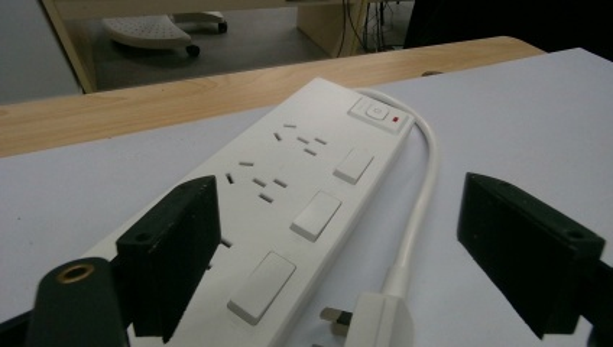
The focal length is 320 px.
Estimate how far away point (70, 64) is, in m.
1.079
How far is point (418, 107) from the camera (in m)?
0.281
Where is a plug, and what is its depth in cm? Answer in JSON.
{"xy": [378, 327], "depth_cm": 11.0}
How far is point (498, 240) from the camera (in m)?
0.083
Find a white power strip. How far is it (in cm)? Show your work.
Position in the image: (298, 169)
Endpoints: (193, 172), (334, 257)
Size in pixels = √((334 - 193)² + (257 - 172)²) = 165 px
True size ≈ 8.6 cm
Distance from the camera = focal length · true size / size in pixels = 320 · 8.6 / 165 = 16.7 cm
